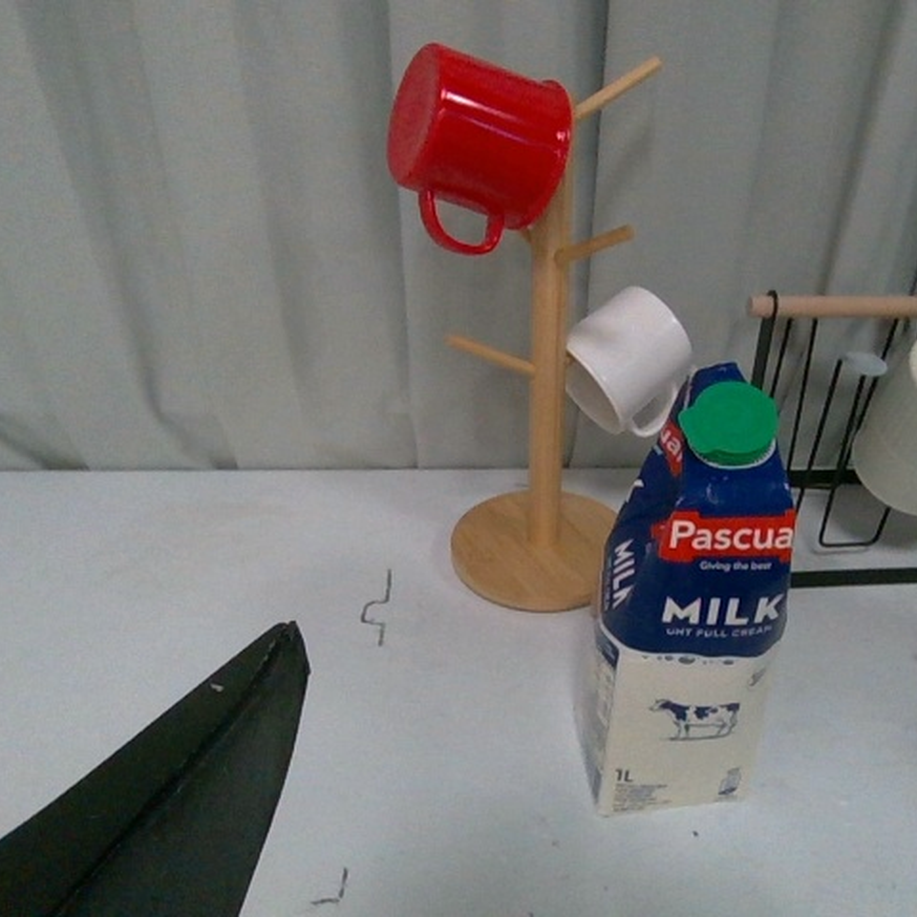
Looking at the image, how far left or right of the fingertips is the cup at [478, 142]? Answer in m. 0.034 m to the left
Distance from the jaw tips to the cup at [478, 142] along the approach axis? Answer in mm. 296 mm
